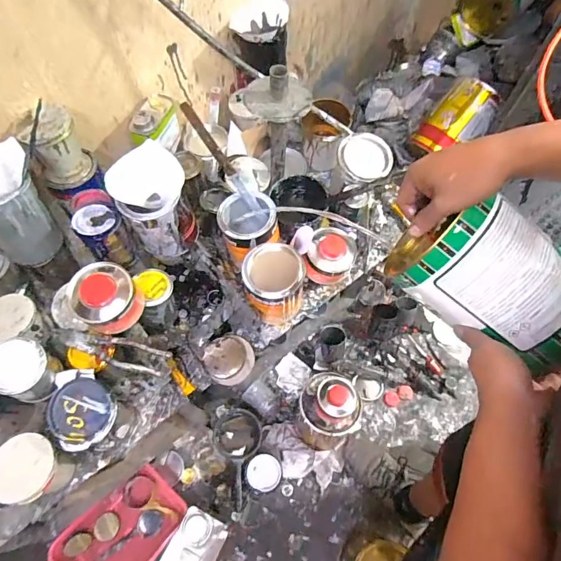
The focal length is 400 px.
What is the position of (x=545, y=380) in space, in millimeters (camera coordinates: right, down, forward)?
(296, 112, 448)

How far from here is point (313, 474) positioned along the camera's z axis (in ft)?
3.911

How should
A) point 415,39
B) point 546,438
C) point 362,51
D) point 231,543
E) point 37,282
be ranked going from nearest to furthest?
point 546,438
point 37,282
point 231,543
point 362,51
point 415,39

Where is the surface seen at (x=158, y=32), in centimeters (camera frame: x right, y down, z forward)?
(-22.9, -46.7, 75.3)

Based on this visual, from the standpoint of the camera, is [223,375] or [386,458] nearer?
[223,375]

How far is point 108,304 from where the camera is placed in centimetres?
62.3

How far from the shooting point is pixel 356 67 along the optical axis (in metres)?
1.270

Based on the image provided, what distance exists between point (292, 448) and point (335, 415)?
0.857 ft

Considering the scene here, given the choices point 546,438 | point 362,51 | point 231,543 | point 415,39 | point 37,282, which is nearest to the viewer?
point 546,438

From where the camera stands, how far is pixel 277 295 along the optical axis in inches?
26.41

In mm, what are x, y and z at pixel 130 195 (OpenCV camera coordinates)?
(-253, -143, 674)

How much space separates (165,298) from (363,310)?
87.2cm

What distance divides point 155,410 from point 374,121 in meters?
0.975

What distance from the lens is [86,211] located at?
2.104 ft

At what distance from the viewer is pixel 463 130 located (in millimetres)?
1051

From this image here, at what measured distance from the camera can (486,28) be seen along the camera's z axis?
52.07 inches

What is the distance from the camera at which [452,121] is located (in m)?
1.056

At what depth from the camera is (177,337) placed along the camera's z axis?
0.754 m

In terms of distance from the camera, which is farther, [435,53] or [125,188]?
[435,53]

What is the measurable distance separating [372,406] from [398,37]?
3.894 feet

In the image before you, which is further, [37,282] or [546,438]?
[37,282]

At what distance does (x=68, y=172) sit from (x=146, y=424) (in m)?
0.486

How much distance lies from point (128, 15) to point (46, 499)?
2.693 feet
